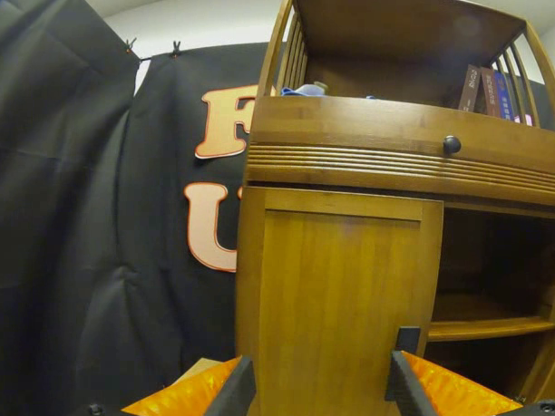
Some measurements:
How far into the scene is the brown wooden double-door shoe cabinet seen at x=413, y=159, counting from the camera?
[1] 0.36 m [2] 0.78 m
1
How far back from the lens is point x=160, y=168?
[1] 1.01 m [2] 0.65 m [3] 1.55 m
1
Is the camera closer to point x=508, y=338 than to point x=322, y=391?
[1] Yes [2] No
2
Depth of point x=174, y=337 from the viewer?
[1] 0.65 m [2] 0.96 m
2
What is the depth value of point x=421, y=83?
[1] 0.15 m [2] 0.25 m [3] 0.76 m [4] 0.44 m
3
What distance is point x=259, y=359 from the camera at?
[1] 3.95 m [2] 1.83 m [3] 0.39 m [4] 0.84 m
3
Distance of point x=267, y=364 from the lens?
[1] 0.39 m [2] 0.21 m
1
